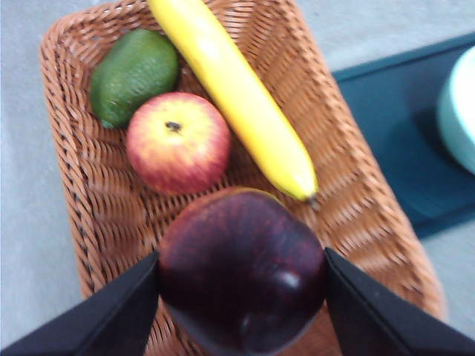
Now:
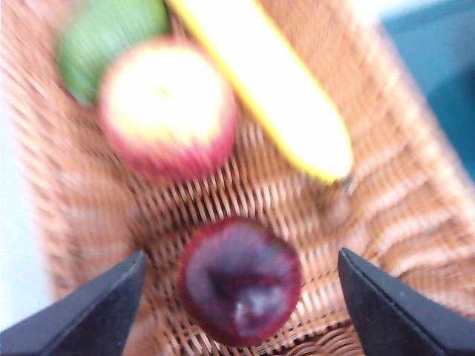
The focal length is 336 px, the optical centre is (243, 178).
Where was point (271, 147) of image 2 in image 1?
[256, 170]
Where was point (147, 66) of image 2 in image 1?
[162, 104]
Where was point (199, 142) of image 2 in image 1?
[198, 164]
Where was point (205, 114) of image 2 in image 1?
[204, 143]
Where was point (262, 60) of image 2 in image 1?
[251, 102]
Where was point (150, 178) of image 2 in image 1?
[159, 190]
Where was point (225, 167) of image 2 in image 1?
[218, 184]
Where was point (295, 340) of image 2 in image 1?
hidden
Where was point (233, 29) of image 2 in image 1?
[229, 77]
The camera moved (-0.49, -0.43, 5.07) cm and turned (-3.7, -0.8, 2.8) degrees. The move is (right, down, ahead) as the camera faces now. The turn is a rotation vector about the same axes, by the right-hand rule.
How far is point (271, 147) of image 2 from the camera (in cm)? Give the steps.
Match in image 1: (256, 170)
Lens distortion: small
Without the rotation = (256, 170) rotated by (3.7, 0.8, -2.8) degrees = (260, 147)
Shift in x = 260 - 271 = -11 px
Pixels from centre = 260 - 243 = 17 px
Depth = (focal length * move right - pixels from centre * move ahead) / shift = (336 * (-0.49) - 17 * 5.07) / (-11) = (-164.64 - 86.19) / (-11) = -250.83 / (-11) = 22.8 cm
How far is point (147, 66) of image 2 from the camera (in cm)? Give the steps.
Match in image 1: (162, 104)
Lens distortion: small
Without the rotation = (162, 104) rotated by (3.7, 0.8, -2.8) degrees = (162, 85)
Shift in y = 85 - 66 = 19 px
Pixels from centre = 85 - 178 = -93 px
Depth = (focal length * move down - pixels from centre * move ahead) / shift = (336 * (-0.43) - (-93) * 5.07) / 19 = (-144.48 - (-471.51)) / 19 = 327.03 / 19 = 17.2 cm
